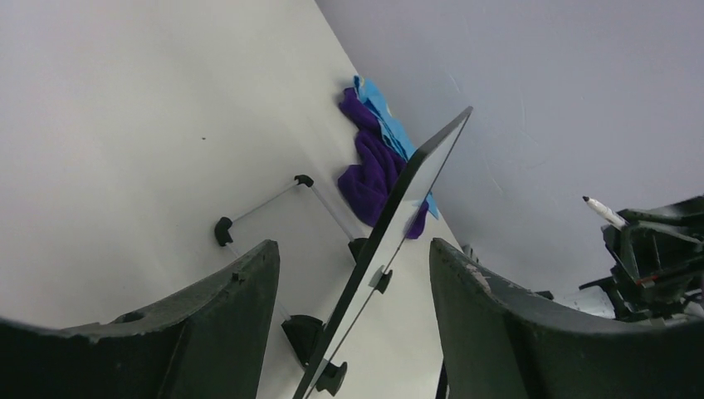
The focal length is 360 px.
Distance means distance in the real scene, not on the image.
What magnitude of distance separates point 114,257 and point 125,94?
0.453ft

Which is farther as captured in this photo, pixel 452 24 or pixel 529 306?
pixel 452 24

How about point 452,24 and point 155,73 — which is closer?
point 155,73

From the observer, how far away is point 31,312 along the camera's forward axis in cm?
18.0

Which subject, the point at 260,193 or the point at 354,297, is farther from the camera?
the point at 260,193

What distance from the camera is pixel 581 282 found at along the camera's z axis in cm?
84.6

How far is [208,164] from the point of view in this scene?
12.64 inches

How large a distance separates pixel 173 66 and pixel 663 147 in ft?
2.866

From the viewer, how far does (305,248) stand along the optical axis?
14.97 inches

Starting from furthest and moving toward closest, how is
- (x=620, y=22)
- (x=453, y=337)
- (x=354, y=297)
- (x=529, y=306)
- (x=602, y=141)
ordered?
(x=602, y=141) > (x=620, y=22) > (x=354, y=297) > (x=453, y=337) > (x=529, y=306)

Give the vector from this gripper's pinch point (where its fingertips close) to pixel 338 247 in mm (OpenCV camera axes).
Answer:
(-21, 37, 280)

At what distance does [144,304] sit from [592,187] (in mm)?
857

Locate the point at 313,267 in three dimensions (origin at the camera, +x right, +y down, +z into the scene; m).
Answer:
(-0.047, 0.069, 0.376)

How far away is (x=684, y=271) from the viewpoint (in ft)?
1.188

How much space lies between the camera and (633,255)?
0.352 m

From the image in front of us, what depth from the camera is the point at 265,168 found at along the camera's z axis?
38.6cm

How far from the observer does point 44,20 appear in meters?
0.256

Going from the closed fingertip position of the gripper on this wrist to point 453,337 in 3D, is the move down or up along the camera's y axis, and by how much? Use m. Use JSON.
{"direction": "down", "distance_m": 0.023}

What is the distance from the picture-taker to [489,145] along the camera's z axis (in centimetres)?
82.0

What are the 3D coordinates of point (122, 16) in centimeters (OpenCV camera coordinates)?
(-21.0, -16.5, 31.7)

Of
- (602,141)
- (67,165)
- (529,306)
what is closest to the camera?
(529,306)

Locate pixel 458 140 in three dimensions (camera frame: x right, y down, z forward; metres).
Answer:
(0.236, -0.140, 0.840)

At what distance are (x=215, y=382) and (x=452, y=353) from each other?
68 millimetres

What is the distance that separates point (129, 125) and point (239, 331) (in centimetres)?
24.6

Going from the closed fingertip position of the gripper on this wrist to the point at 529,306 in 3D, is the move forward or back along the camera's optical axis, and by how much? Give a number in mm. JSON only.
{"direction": "back", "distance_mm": 72}

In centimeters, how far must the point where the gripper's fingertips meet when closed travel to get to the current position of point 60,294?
16.8

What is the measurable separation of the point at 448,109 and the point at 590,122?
0.292 meters
